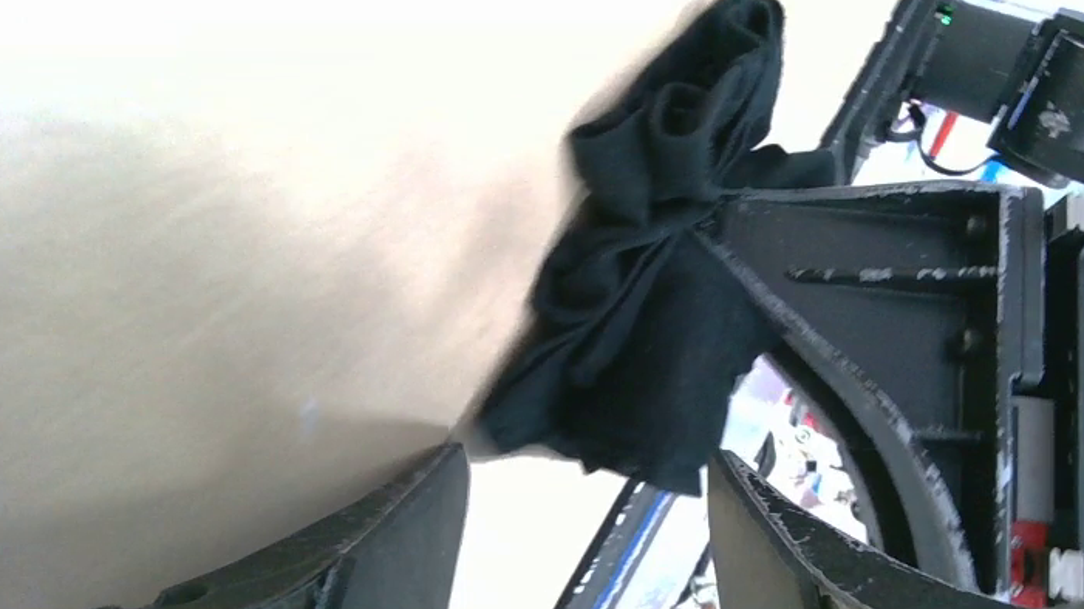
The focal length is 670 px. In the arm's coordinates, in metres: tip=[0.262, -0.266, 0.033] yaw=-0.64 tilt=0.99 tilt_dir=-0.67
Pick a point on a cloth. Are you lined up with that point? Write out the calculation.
Cloth: pixel (611, 391)
Going straight down, the gripper lands at: (502, 409)
Offset right in the image ≈ 0.023 m
Offset up in the image ≈ -0.008 m, after correcting for the viewing angle (in raw pixels, the point is above the landing spot)
Image right, in the arm's axes = (cos(yaw), sin(yaw)) = (cos(-0.64), sin(-0.64)) = (0.802, -0.597)
Image up, in the arm's axes = (-sin(yaw), cos(yaw)) = (0.597, 0.802)
Move = offset right × image right + offset up × image up = 0.023 × (0.802, -0.597) + (-0.008) × (0.597, 0.802) = (0.014, -0.020) m
Goal = tip + move = (0.262, -0.266) + (0.014, -0.020) = (0.276, -0.286) m
Length of the move = √(0.014² + (-0.020)²) = 0.024 m
Lined up (within 0.02 m)? 0.024 ≥ 0.02, so no
